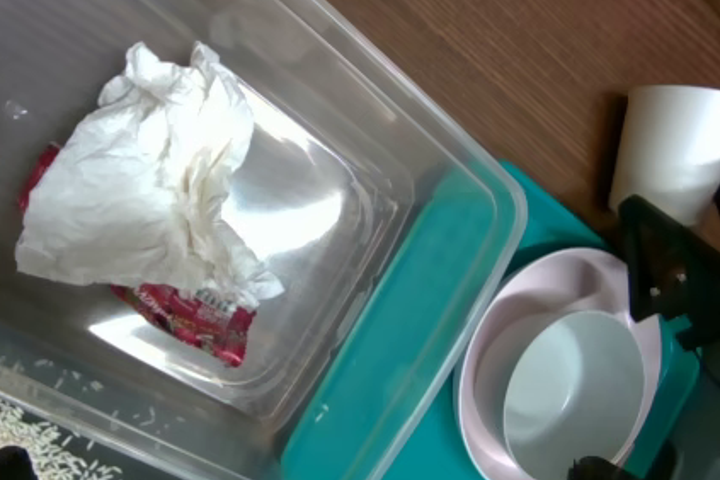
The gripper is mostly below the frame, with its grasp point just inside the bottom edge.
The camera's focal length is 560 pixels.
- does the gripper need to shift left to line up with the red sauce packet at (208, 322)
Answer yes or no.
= Yes
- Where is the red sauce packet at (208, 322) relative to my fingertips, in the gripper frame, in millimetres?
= left: 48, down: 70 and forward: 174
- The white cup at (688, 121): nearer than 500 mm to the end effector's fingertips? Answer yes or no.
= Yes
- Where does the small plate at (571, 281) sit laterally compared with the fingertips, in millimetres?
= right: 193
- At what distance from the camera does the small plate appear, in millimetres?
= 397
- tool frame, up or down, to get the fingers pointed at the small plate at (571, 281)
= down
